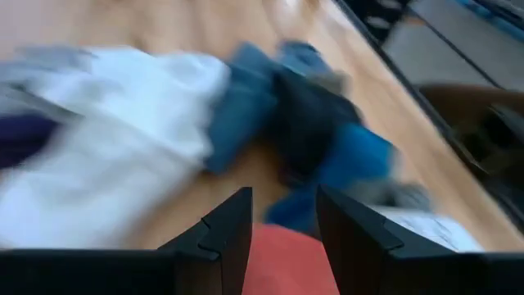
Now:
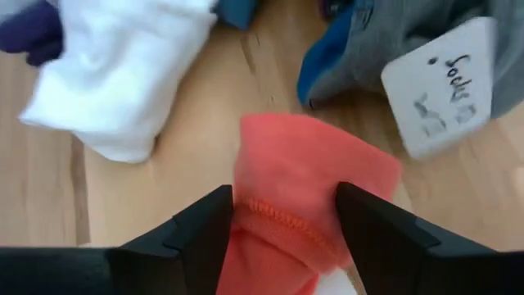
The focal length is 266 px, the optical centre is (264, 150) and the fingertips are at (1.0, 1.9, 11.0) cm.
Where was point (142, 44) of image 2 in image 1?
[135, 175]
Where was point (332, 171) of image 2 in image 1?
out of view
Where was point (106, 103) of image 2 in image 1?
[75, 225]
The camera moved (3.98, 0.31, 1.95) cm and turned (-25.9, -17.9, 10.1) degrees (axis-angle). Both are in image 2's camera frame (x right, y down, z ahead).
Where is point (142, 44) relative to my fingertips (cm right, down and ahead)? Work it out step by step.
Match in image 1: (135, 175)
Lens distortion: small
With the camera's turn undone = (135, 175) rotated by (25.9, 17.9, -10.1) degrees = (220, 68)
Disparity in x = 220 - 142 = 78 px
Pixels from centre = 220 - 264 = -44 px
Depth = (focal length · move right - pixels from centre · move ahead) / disparity = (266 · 3.98 - (-44) · 1.95) / 78 = (1058.68 - (-85.8)) / 78 = 1144.48 / 78 = 14.7 cm
Right of the camera = (x - centre x) · depth / focal length = (142 - 264) · 14.7 / 266 = -6.7 cm
Down from the camera = (y - centre y) · depth / focal length = (44 - 150) · 14.7 / 266 = -5.9 cm
From the fingertips = (right, down, depth) - fingertips = (-6.7, -5.9, 14.7) - (1.0, 1.9, 11.0) = (-7.7, -7.8, 3.7) cm
Between the fingers? no
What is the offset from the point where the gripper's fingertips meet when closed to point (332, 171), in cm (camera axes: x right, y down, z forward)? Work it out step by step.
Match in image 1: out of view, so can't triangulate
Estimated depth ≈ 10.4 cm
Right of the camera = (x - centre x) · depth / focal length = (332 - 264) · 10.4 / 266 = 2.7 cm
Down from the camera = (y - centre y) · depth / focal length = (171 - 150) · 10.4 / 266 = 0.8 cm
From the fingertips = (right, down, depth) - fingertips = (2.7, 0.8, 10.4) - (1.0, 1.9, 11.0) = (1.7, -1.1, -0.6) cm
Between the fingers? maybe
